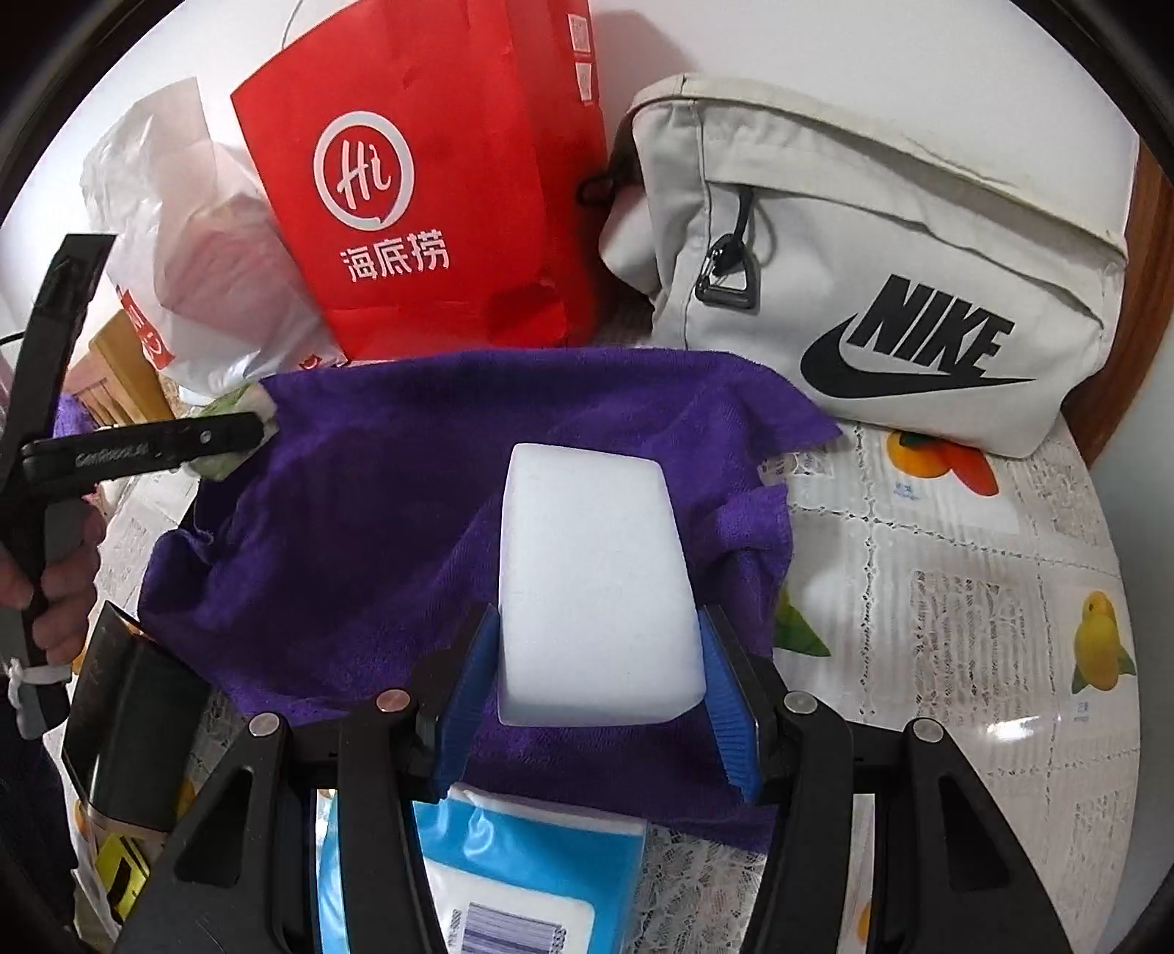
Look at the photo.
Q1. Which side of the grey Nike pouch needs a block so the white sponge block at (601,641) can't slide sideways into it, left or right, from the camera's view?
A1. left

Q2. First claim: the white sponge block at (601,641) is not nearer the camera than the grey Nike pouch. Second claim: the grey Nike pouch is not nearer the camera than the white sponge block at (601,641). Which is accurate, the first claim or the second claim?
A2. the second claim

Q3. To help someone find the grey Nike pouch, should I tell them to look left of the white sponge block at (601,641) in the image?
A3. no

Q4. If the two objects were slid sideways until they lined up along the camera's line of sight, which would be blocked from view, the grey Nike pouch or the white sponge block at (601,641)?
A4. the grey Nike pouch

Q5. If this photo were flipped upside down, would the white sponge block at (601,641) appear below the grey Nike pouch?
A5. no

